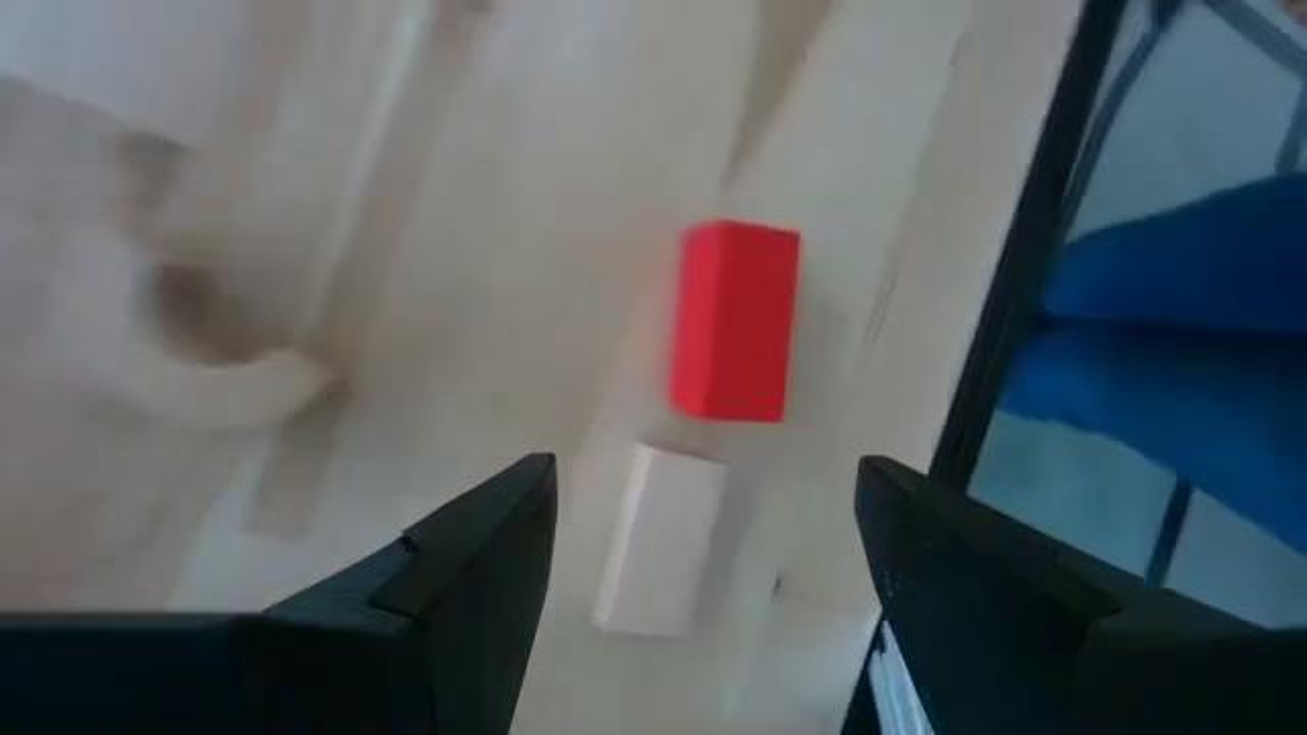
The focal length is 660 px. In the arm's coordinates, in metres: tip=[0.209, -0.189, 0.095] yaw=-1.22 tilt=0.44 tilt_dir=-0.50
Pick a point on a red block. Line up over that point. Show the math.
Red block: pixel (738, 256)
Where the gripper would land: (574, 411)
Error right in the picture ~ 0.043 m
Error up in the picture ~ 0.048 m
Picture right, in the arm's axes = (cos(yaw), sin(yaw)) = (cos(-1.22), sin(-1.22)) = (0.344, -0.939)
Picture up, in the arm's axes = (-sin(yaw), cos(yaw)) = (0.939, 0.344)
Move = error right * picture right + error up * picture up = 0.043 * (0.344, -0.939) + 0.048 * (0.939, 0.344) = (0.060, -0.024) m
Target = tip + move = (0.209, -0.189) + (0.060, -0.024) = (0.269, -0.213) m
Distance to move = sqrt(0.060**2 + (-0.024)**2) = 0.065 m
Lined up already (within 0.02 m)? 0.065 >= 0.02, so no
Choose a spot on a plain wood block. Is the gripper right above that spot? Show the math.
Plain wood block: pixel (679, 482)
Where the gripper would land: (574, 411)
Error right in the picture ~ 0.033 m
Error up in the picture ~ -0.025 m
Picture right, in the arm's axes = (cos(yaw), sin(yaw)) = (cos(-1.22), sin(-1.22)) = (0.344, -0.939)
Picture up, in the arm's axes = (-sin(yaw), cos(yaw)) = (0.939, 0.344)
Move = error right * picture right + error up * picture up = 0.033 * (0.344, -0.939) + (-0.025) * (0.939, 0.344) = (-0.012, -0.040) m
Target = tip + move = (0.209, -0.189) + (-0.012, -0.040) = (0.197, -0.229) m
Distance to move = sqrt((-0.012)**2 + (-0.040)**2) = 0.042 m
Lined up (within 0.02 m)? 0.042 >= 0.02, so no
